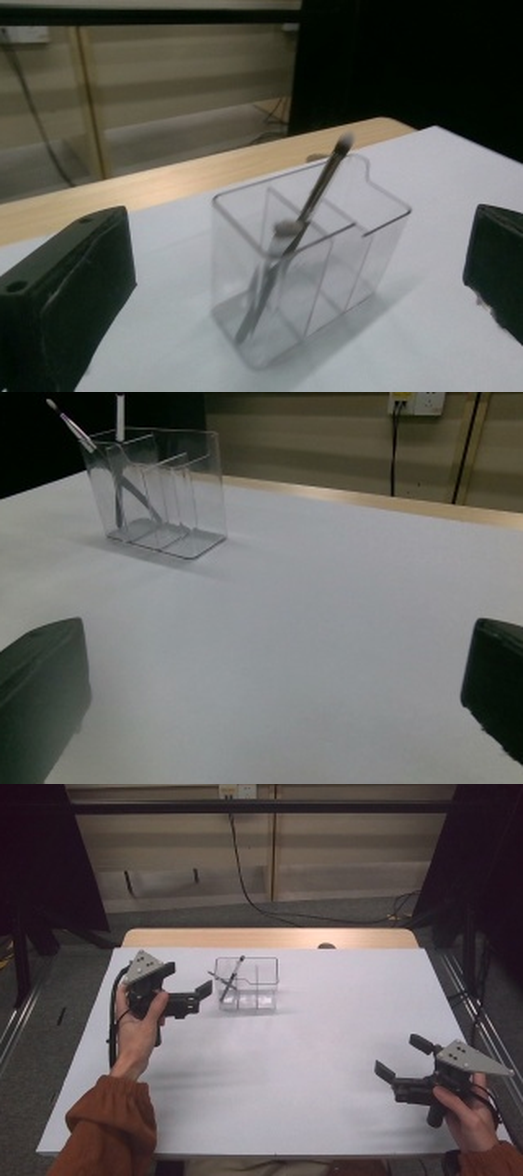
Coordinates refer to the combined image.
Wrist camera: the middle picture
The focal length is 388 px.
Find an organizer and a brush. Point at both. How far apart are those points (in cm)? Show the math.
Organizer: pixel (157, 494), depth ≈ 33.6 cm
Brush: pixel (80, 433), depth ≈ 35.8 cm
Difference in the image plane ≈ 9.9 cm
Depth difference = 35.8 - 33.6 = 2.2 cm
Straight-line distance = √(difference in the image plane² + depth difference²) = √(9.9² + 2.2²) = 10.1 cm
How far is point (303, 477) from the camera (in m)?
1.596
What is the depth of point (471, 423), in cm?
122.0
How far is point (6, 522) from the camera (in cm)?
48.3
